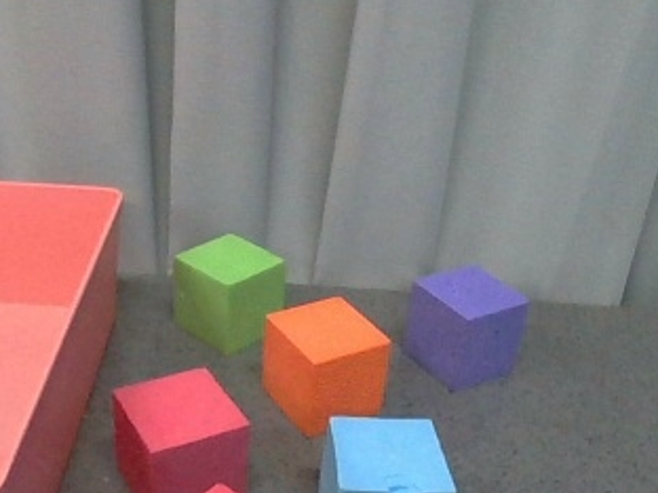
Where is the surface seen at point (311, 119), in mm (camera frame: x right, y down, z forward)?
(-15, -98, 679)

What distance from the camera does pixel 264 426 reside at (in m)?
0.549

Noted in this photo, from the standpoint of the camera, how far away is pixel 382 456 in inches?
17.40

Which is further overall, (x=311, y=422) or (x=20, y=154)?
(x=20, y=154)

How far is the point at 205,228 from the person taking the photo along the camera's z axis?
2.284ft

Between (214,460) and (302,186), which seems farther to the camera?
(302,186)

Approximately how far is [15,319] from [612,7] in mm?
490

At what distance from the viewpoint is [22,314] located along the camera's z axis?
63.7cm

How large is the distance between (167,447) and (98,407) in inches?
5.43

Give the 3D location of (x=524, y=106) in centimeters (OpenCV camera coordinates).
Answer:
(14.7, -10.4, 67.0)

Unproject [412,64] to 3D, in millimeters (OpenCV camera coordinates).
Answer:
(59, -130, 637)

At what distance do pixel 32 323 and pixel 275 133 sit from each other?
0.240 metres

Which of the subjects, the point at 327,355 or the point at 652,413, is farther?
the point at 652,413

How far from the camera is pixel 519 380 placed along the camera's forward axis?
631mm

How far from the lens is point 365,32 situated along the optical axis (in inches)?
24.35

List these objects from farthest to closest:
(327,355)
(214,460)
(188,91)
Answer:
(188,91) > (327,355) > (214,460)

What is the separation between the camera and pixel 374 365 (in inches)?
21.46

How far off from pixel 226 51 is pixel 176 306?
0.192 metres

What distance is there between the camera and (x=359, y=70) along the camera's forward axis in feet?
2.072

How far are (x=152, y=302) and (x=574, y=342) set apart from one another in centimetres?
34.4

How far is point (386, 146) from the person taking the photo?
0.668 meters

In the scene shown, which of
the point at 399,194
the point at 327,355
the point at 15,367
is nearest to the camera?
the point at 327,355

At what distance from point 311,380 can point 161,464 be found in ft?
0.406
